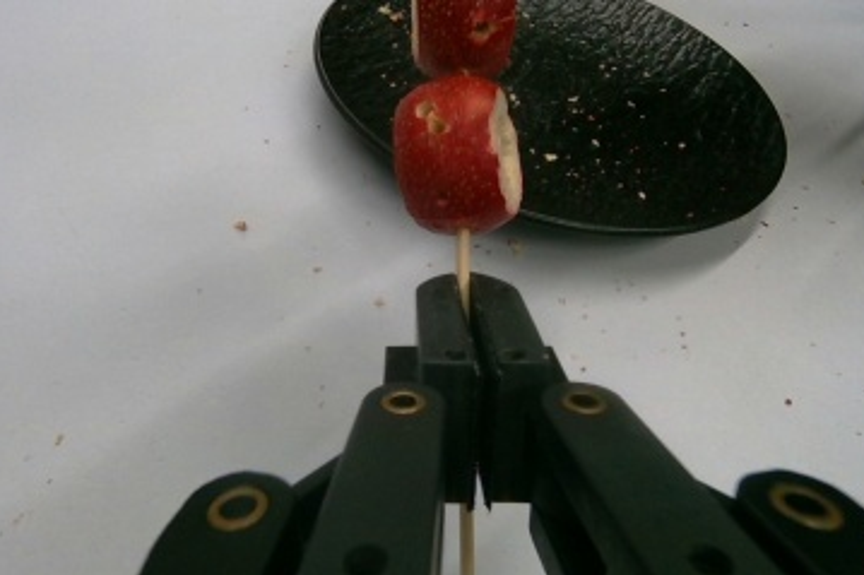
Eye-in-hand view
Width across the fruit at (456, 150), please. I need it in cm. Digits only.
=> 2.1
